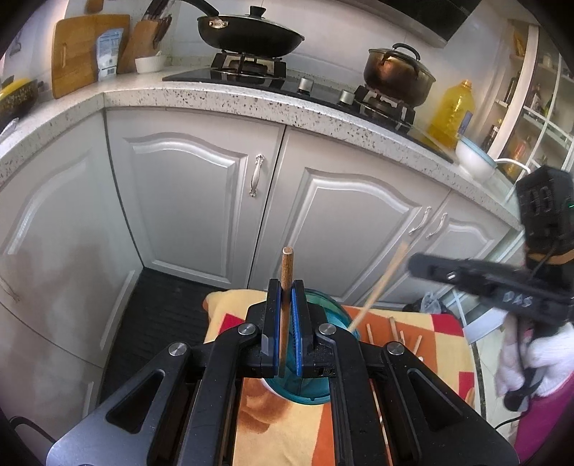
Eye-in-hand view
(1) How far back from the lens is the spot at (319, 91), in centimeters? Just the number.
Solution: 47.4
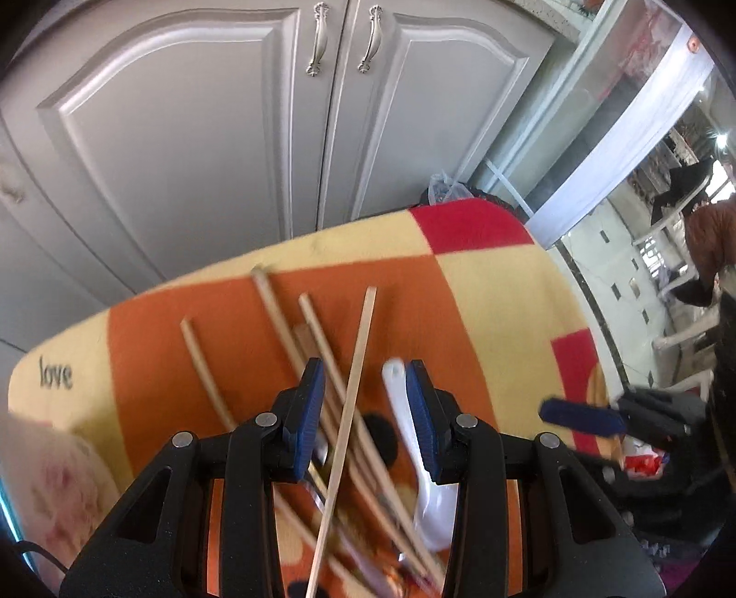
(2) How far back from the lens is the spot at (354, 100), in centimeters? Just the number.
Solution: 34.5
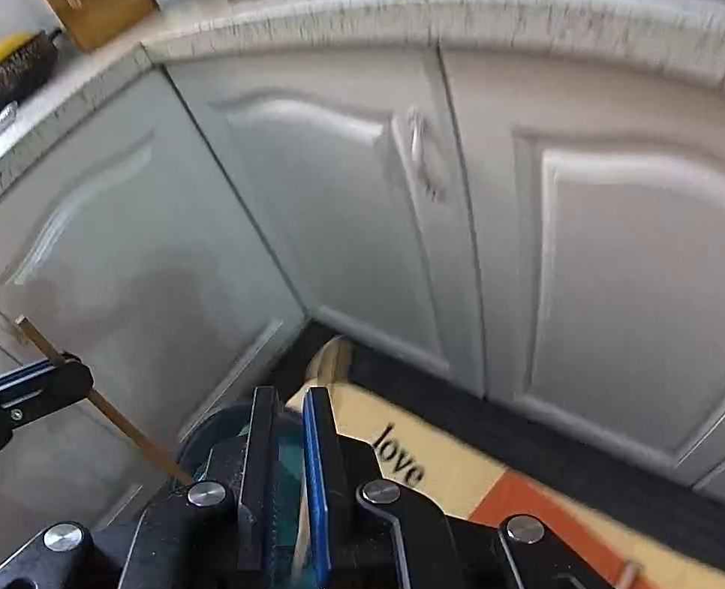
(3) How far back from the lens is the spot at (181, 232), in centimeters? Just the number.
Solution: 72.1
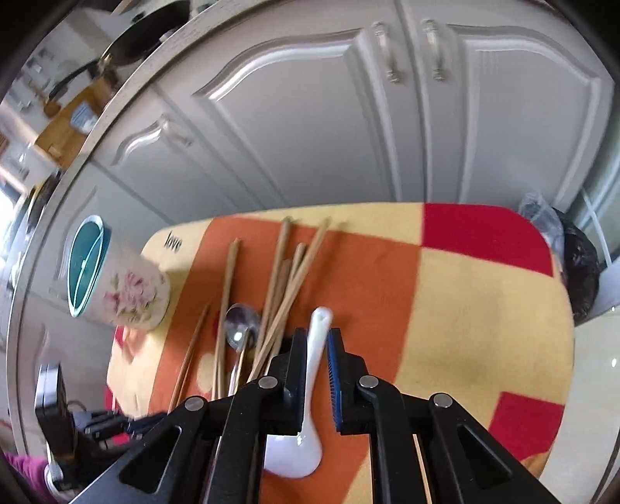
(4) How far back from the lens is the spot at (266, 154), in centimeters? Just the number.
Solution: 46.7
